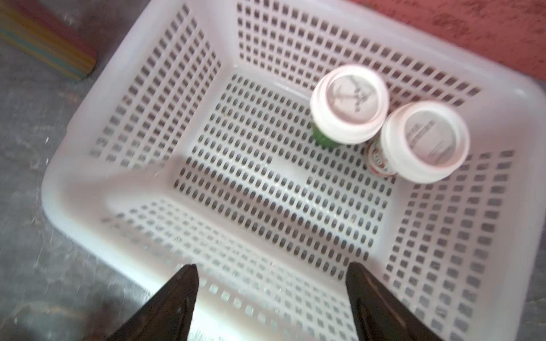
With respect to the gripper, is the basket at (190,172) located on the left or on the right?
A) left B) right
A
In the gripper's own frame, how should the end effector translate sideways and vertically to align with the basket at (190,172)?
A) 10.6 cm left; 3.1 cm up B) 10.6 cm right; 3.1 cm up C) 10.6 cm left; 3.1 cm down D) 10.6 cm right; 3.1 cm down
C
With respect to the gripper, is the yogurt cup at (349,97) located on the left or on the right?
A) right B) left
A
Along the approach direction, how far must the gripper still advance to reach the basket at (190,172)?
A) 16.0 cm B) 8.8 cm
A
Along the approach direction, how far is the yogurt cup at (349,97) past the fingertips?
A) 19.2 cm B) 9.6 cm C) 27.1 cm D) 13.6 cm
D
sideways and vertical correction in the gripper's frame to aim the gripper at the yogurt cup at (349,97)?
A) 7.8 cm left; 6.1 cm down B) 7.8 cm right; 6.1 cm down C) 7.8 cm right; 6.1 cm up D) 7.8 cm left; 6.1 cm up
C
